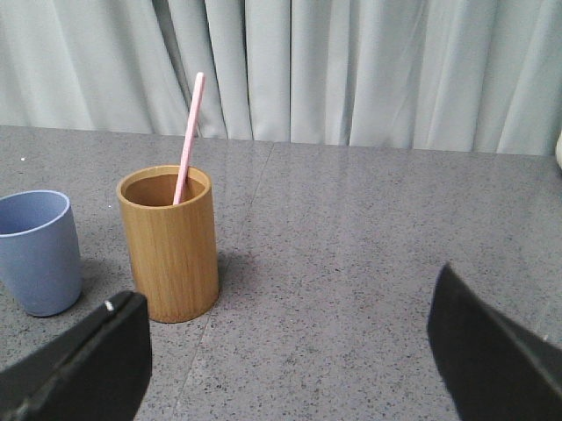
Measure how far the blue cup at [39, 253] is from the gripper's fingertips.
~336 millimetres
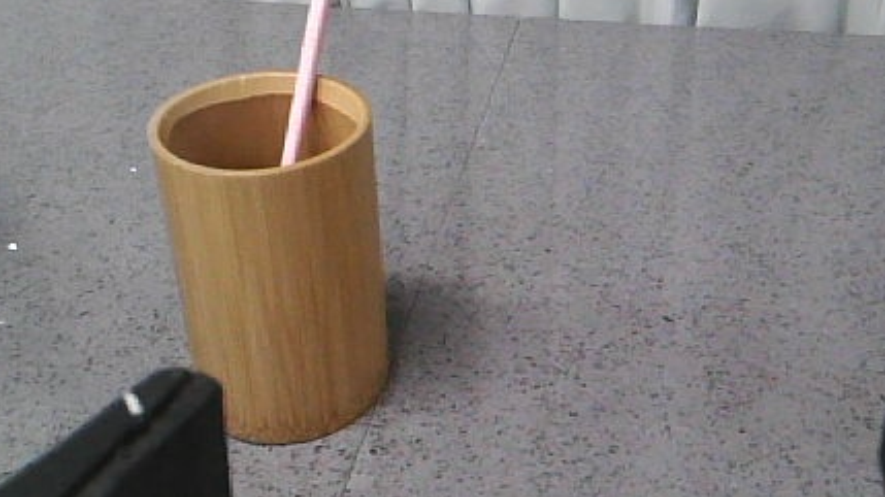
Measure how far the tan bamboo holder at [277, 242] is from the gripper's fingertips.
~267 millimetres
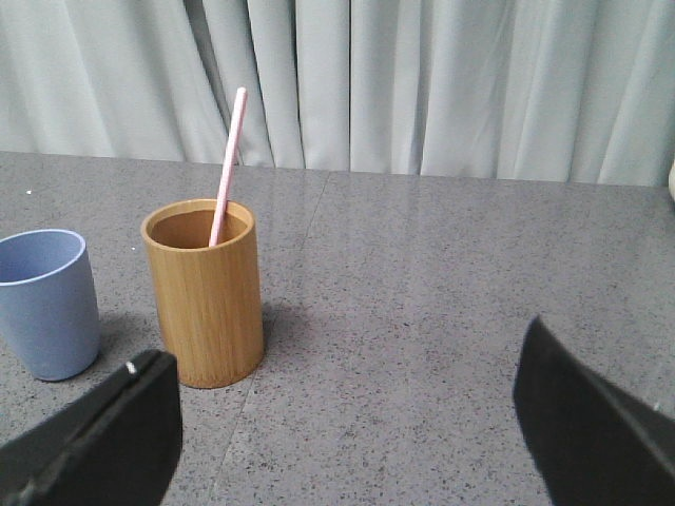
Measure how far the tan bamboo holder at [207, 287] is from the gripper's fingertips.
~269 millimetres
